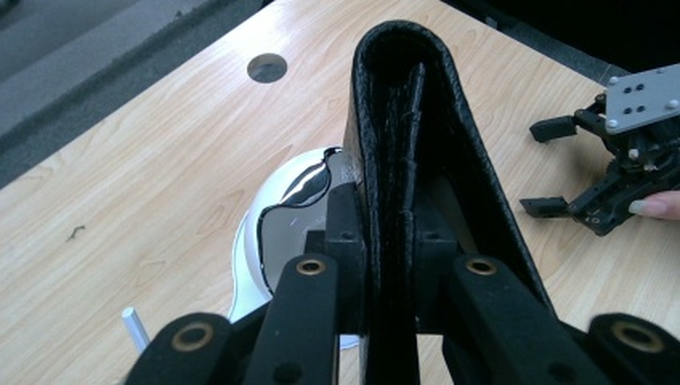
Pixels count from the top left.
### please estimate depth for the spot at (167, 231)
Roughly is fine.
13in.

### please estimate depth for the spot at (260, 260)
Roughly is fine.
9in.

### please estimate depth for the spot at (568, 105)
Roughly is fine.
16in.

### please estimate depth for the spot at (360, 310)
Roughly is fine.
3in.

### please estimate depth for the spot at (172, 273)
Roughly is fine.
13in.

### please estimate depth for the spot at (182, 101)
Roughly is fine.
16in.

